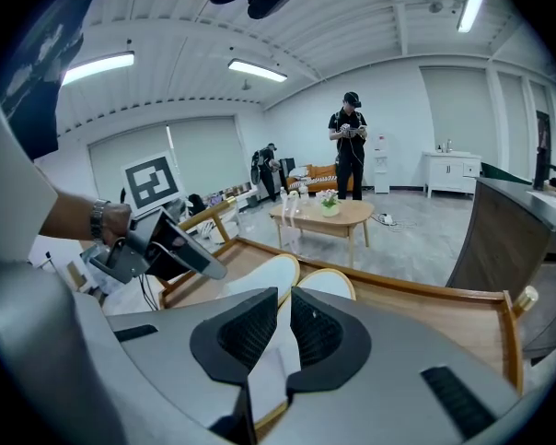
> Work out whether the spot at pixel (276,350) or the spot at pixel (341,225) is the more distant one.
The spot at pixel (341,225)
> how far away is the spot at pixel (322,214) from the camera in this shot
~1.00m
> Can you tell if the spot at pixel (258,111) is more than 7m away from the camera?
No
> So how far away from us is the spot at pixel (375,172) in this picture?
~2.26m
